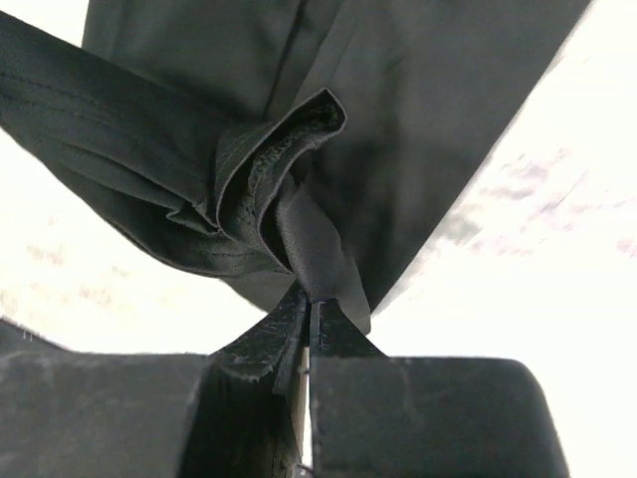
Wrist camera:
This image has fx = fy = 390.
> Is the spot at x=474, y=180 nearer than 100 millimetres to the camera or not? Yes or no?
no
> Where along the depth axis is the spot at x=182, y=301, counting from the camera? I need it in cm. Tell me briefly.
In this image, the depth of the spot at x=182, y=301 is roughly 28.0 centimetres.
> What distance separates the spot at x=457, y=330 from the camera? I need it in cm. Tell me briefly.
The z-distance from the camera to the spot at x=457, y=330 is 24.3 centimetres.
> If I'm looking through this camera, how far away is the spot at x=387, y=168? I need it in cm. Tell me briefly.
The z-distance from the camera to the spot at x=387, y=168 is 21.2 centimetres.
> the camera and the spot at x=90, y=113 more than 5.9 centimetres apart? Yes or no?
yes
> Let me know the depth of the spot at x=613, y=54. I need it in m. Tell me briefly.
The spot at x=613, y=54 lies at roughly 0.176 metres from the camera.
